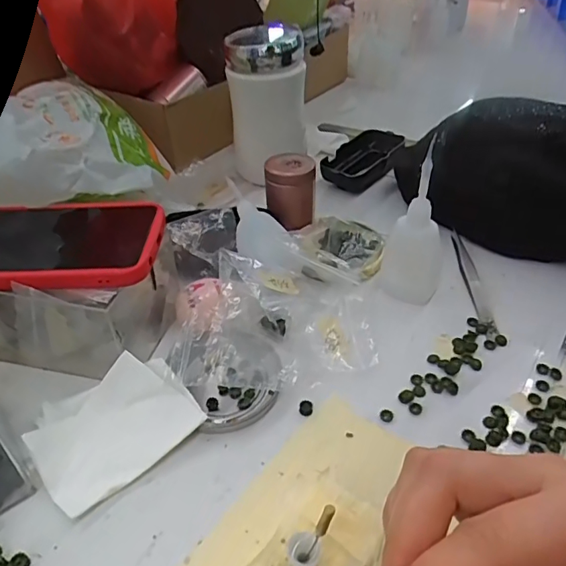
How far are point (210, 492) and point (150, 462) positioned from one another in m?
0.039

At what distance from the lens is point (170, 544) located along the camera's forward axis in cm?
25.8

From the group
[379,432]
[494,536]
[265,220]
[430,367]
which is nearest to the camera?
[494,536]

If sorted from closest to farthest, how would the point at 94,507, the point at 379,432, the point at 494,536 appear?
the point at 494,536 → the point at 94,507 → the point at 379,432

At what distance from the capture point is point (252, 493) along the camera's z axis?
278mm

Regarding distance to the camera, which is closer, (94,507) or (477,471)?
(477,471)

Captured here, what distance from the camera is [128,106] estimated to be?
534 mm

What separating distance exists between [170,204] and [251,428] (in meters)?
0.245

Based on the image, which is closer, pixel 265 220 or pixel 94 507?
pixel 94 507

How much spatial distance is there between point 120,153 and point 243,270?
16.9cm

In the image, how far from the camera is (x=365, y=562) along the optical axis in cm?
21.7

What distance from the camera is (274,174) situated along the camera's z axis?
0.429m

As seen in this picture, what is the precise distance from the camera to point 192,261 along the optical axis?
0.405m

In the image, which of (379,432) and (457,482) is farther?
(379,432)

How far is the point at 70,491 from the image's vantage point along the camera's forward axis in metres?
0.275

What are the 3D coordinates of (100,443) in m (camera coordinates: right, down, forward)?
(-0.107, 0.094, 0.294)

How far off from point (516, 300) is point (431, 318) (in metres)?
0.072

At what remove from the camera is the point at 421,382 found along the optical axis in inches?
13.02

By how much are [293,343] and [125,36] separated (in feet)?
1.180

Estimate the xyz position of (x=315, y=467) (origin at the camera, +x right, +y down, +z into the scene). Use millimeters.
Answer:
(19, 106, 287)

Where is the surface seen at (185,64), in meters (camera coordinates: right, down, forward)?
(-0.107, -0.239, 0.550)

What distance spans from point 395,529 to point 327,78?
2.608ft

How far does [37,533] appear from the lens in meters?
0.263
